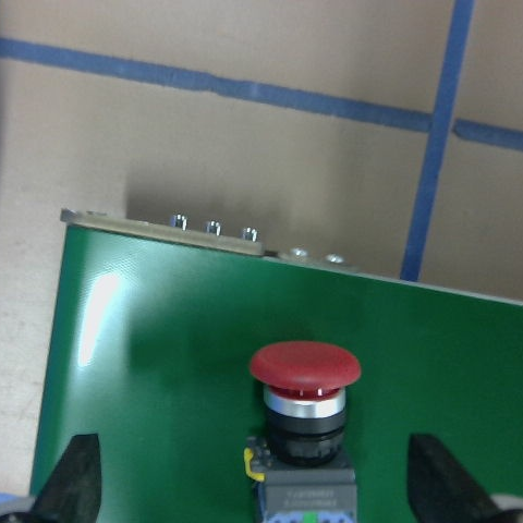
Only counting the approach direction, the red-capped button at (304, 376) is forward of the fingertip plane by 3 centimeters.
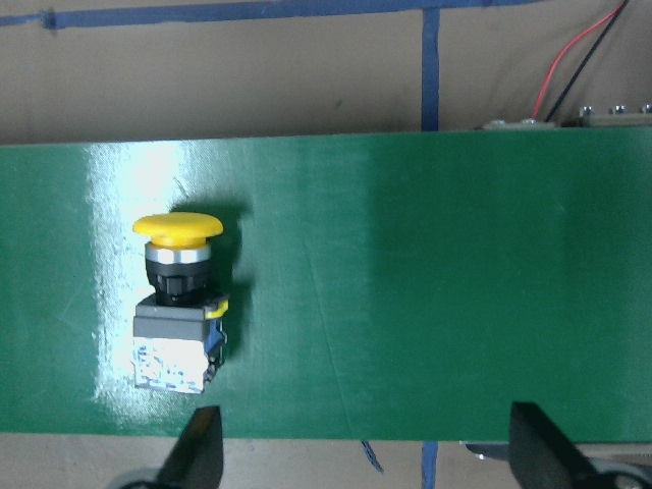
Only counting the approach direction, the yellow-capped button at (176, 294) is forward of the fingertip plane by 6 centimeters.
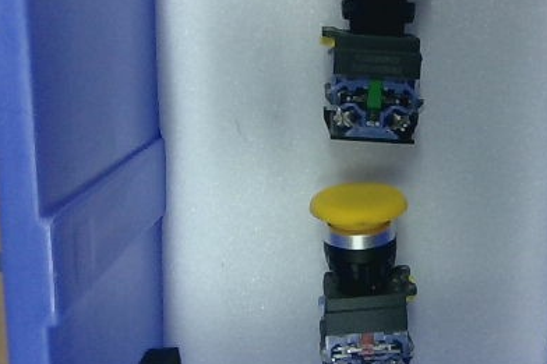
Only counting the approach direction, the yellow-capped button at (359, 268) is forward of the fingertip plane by 9 centimeters.
